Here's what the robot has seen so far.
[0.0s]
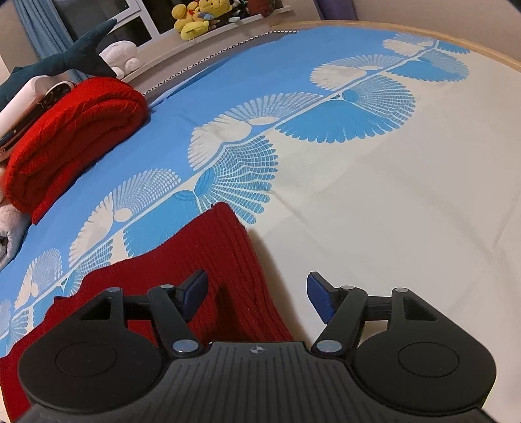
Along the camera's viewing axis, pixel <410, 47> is 0.46 m out.
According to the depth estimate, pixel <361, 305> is 0.08 m from the camera.
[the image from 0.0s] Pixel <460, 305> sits 0.13 m from the camera.
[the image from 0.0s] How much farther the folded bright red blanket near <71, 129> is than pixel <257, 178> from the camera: 0.21 m.
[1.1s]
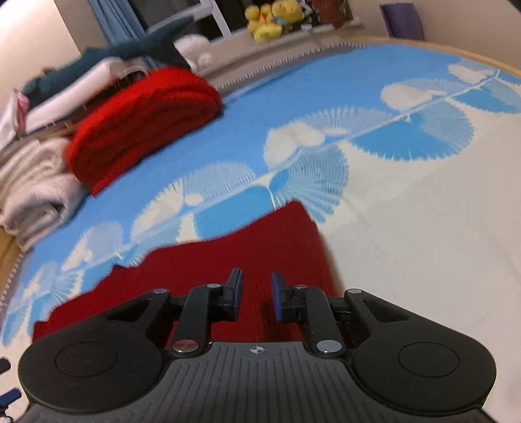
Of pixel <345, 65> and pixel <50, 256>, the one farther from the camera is pixel <345, 65>.
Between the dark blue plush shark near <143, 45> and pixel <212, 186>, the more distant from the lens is the dark blue plush shark near <143, 45>.
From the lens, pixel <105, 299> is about 0.27 m away.
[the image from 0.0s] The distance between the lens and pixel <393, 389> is 0.04 m.
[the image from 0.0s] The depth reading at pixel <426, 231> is 0.18 m.
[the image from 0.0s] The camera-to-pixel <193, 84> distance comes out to 0.76 m.
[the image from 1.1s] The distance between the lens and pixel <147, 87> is 0.63 m.
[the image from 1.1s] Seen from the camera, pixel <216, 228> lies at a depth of 0.36 m.
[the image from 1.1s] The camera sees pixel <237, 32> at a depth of 1.62 m.
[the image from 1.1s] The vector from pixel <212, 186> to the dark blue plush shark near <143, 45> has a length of 0.72 m.
